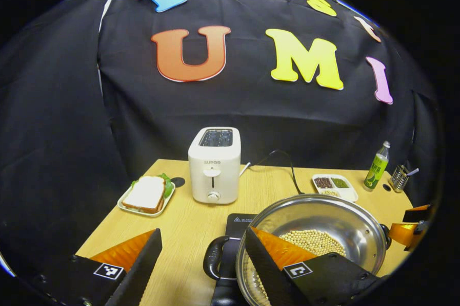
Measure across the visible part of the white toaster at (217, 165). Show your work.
Actual size ≈ 10.3 cm
Edge pixels: (190, 165), (240, 165)
Apparent size = 240 - 190 = 50 px
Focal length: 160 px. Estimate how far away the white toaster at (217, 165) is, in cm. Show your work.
Distance = focal length × actual size / apparent size = 160 × 10.3 / 50 = 33.0 cm
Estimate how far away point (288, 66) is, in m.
0.431
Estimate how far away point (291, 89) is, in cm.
47.3
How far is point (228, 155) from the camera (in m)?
0.321
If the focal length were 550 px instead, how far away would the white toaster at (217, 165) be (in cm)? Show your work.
Distance = focal length × actual size / apparent size = 550 × 10.3 / 50 = 113.3 cm
